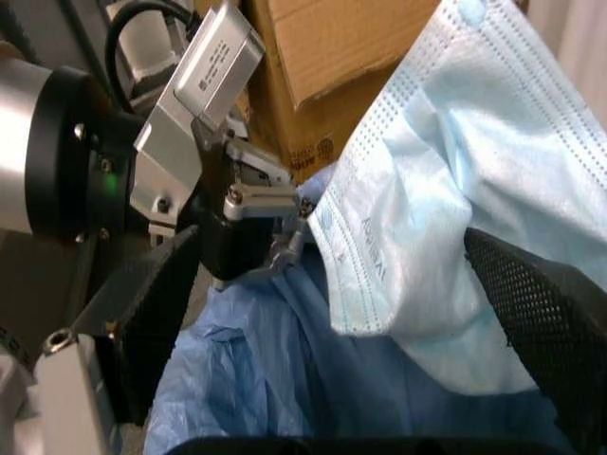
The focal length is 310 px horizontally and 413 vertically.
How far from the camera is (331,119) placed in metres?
0.426

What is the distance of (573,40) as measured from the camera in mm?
325

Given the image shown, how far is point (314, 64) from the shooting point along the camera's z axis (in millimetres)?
325

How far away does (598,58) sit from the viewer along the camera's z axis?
317 millimetres

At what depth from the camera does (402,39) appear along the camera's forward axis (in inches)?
13.34

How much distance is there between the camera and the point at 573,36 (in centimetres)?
32.4

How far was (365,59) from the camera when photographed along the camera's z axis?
33.5 centimetres

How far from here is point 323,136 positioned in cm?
43.3
